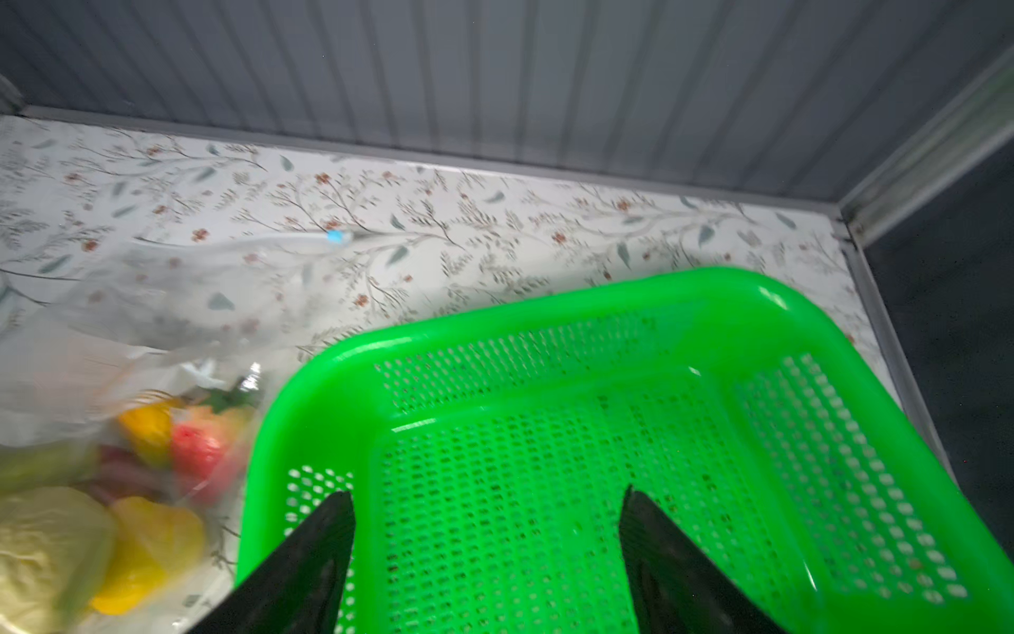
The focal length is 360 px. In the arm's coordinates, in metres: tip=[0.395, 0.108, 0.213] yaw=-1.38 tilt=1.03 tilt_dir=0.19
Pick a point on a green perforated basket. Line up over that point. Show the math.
Green perforated basket: pixel (487, 423)
Going straight down, the gripper lands at: (483, 533)
Gap right in the image ≈ 0.003 m
Gap up in the image ≈ 0.075 m
Image right, in the arm's axes = (cos(yaw), sin(yaw)) = (cos(-1.38), sin(-1.38)) = (0.190, -0.982)
Image up, in the arm's axes = (-sin(yaw), cos(yaw)) = (0.982, 0.190)
Move = gap right × image right + gap up × image up = 0.003 × (0.190, -0.982) + 0.075 × (0.982, 0.190) = (0.074, 0.011) m
Goal = tip + move = (0.395, 0.108) + (0.074, 0.011) = (0.469, 0.119) m
Length of the move = √(0.074² + 0.011²) = 0.075 m
Lined up to begin with (within 0.02 m)? 0.075 ≥ 0.02, so no
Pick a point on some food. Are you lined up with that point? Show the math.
Food: pixel (160, 533)
Going straight down, the gripper lands at: (483, 533)
Gap right in the image ≈ -0.213 m
Gap up in the image ≈ 0.001 m
Image right, in the arm's axes = (cos(yaw), sin(yaw)) = (cos(-1.38), sin(-1.38)) = (0.190, -0.982)
Image up, in the arm's axes = (-sin(yaw), cos(yaw)) = (0.982, 0.190)
Move = gap right × image right + gap up × image up = -0.213 × (0.190, -0.982) + 0.001 × (0.982, 0.190) = (-0.039, 0.209) m
Goal = tip + move = (0.395, 0.108) + (-0.039, 0.209) = (0.356, 0.317) m
Length of the move = √((-0.039)² + 0.209²) = 0.213 m
Lined up (within 0.02 m)? 0.213 ≥ 0.02, so no
